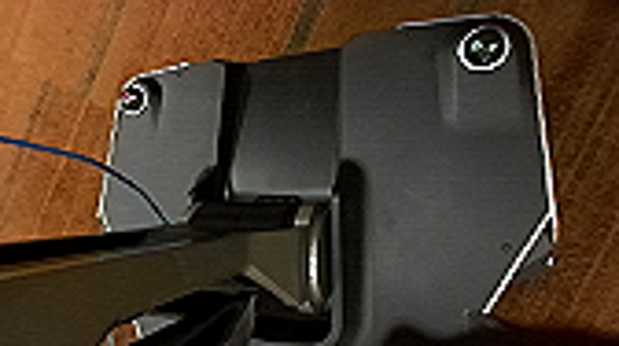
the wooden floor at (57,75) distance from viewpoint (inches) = 42.4
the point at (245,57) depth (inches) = 32.3
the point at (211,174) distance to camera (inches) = 19.2
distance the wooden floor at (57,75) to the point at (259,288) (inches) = 46.0
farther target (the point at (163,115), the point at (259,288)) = point at (163,115)
